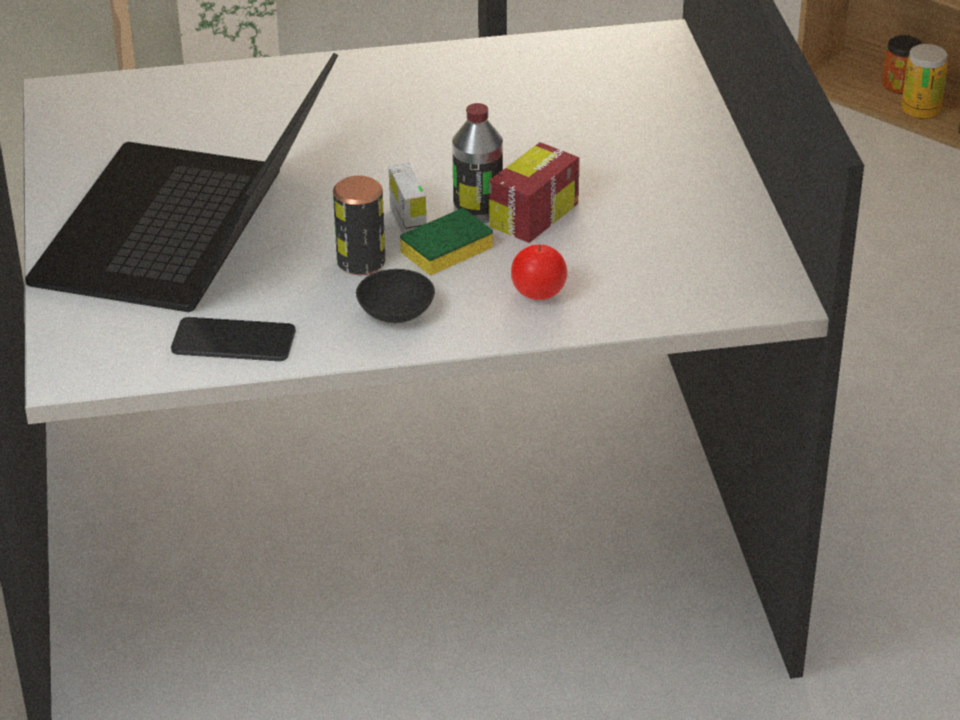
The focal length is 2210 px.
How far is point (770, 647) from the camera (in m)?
3.334
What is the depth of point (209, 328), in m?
2.859
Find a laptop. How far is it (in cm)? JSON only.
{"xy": [162, 221], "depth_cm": 304.3}
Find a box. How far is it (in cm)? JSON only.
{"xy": [534, 192], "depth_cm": 297.6}
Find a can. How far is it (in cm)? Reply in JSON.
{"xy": [359, 225], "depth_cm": 290.7}
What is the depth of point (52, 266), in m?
2.963
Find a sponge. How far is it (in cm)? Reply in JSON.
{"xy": [446, 241], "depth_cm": 297.1}
